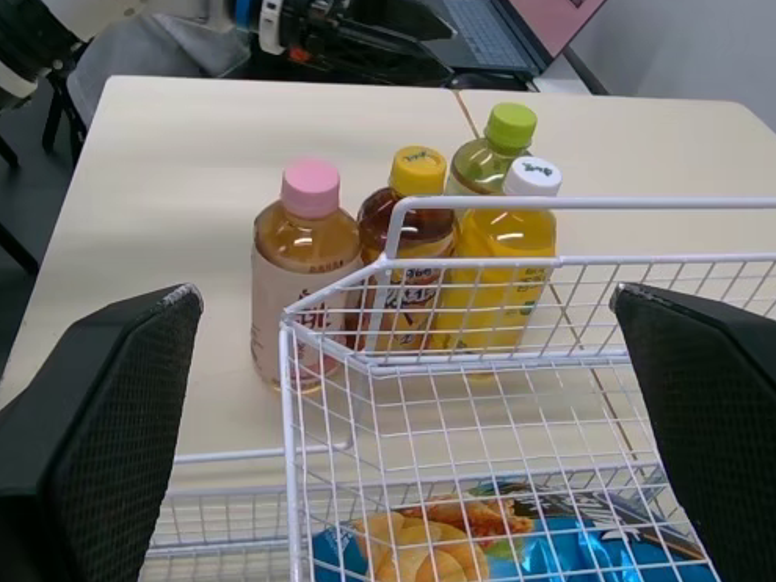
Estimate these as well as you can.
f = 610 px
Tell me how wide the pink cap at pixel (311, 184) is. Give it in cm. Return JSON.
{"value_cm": 3.0}
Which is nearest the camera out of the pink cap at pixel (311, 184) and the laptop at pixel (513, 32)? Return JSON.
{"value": "pink cap"}
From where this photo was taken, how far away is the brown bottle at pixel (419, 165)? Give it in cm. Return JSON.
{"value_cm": 34.8}
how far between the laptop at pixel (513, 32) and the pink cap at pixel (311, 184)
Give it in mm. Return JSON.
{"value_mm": 1048}
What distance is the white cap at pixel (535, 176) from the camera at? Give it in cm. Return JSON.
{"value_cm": 35.0}
